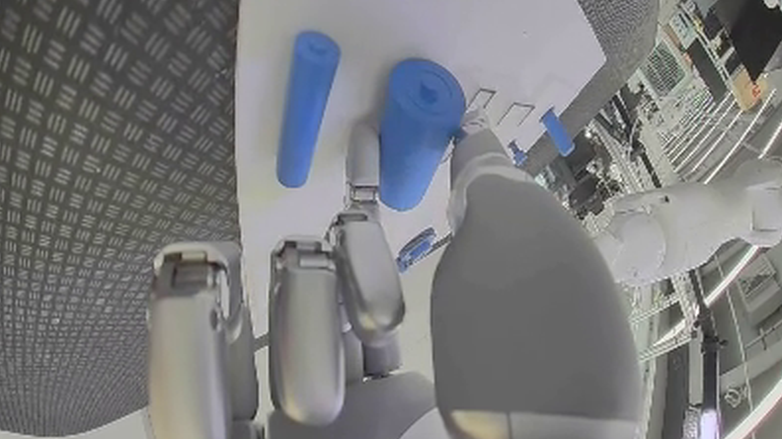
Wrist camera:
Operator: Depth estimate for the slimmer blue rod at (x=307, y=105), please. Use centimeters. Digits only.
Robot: 7.8
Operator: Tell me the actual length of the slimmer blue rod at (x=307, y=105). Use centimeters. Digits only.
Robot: 4.8
